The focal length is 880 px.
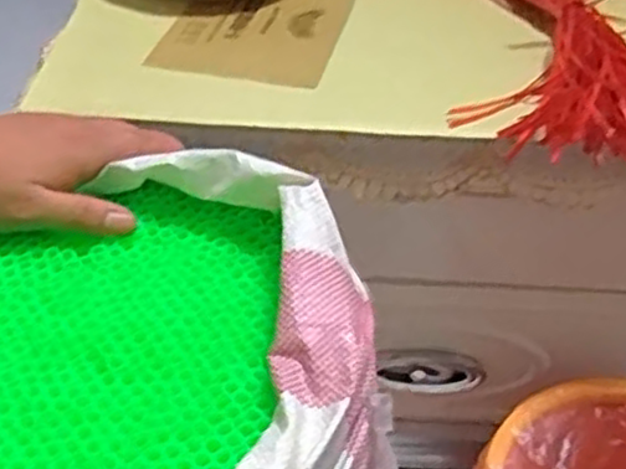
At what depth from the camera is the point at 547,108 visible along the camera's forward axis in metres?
0.621

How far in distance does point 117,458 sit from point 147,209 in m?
0.180

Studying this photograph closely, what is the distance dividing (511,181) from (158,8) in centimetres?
35.1

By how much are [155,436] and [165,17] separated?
0.491 m

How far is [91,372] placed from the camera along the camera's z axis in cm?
40.8

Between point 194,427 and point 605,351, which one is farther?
point 605,351

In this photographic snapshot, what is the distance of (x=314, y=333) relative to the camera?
1.308 ft

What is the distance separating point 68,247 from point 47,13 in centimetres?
173.1

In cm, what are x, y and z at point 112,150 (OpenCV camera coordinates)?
(-11.5, -4.7, 50.2)

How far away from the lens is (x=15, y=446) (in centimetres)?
37.4

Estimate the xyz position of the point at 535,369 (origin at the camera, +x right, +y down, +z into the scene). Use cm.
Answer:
(20.6, 12.6, 80.6)

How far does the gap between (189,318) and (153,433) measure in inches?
2.86

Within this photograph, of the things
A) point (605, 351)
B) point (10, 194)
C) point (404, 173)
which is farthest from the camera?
point (605, 351)

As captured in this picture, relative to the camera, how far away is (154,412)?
391 mm

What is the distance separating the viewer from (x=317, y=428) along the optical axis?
1.215 feet

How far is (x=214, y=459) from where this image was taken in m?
0.373

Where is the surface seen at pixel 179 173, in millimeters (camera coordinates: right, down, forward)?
(-76, -34, 500)

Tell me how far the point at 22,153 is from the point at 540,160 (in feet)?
1.202

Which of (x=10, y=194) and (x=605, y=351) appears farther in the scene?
(x=605, y=351)

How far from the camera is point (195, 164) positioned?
0.483 meters

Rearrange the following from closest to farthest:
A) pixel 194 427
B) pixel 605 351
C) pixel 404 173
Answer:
pixel 194 427
pixel 404 173
pixel 605 351

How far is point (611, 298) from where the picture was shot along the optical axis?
76.1 cm
